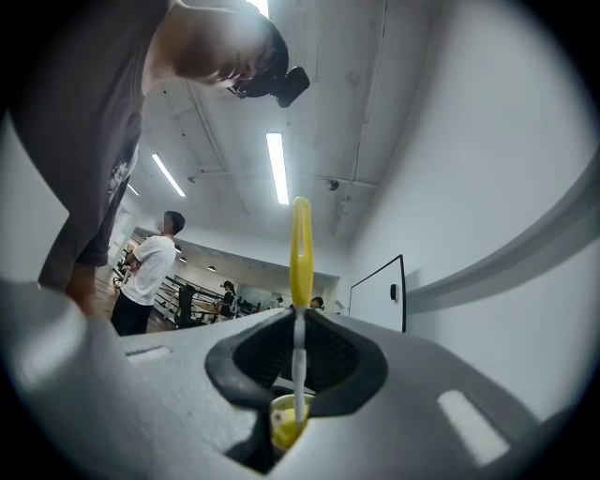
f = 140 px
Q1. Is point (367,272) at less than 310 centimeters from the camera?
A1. Yes

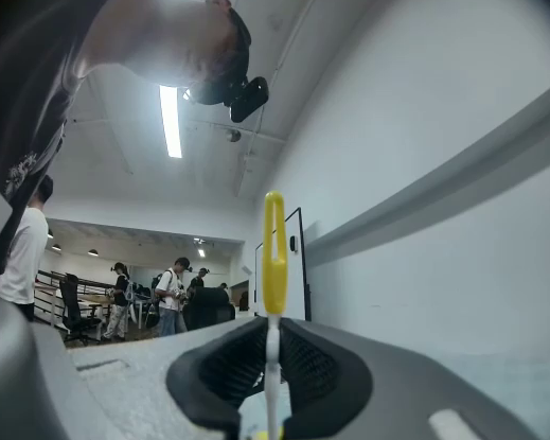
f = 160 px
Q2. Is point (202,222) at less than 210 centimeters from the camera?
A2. No

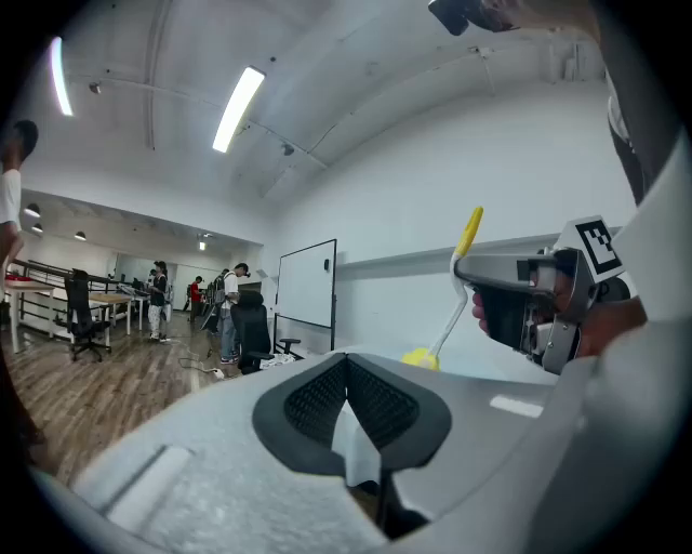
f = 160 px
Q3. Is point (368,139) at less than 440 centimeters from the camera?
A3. Yes

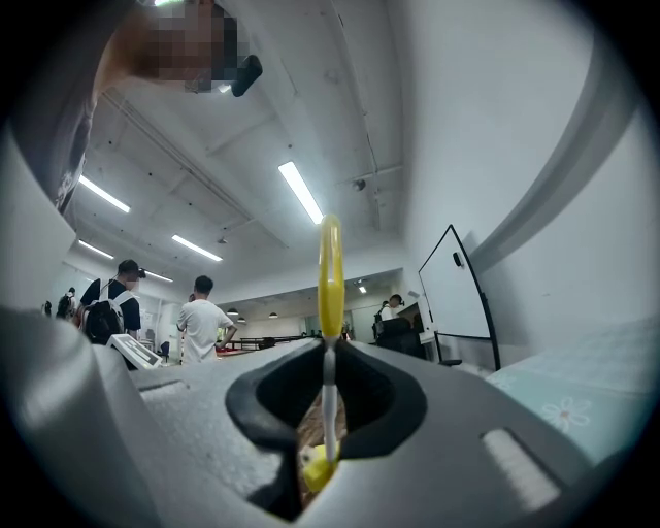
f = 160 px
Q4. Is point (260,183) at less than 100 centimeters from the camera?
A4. No

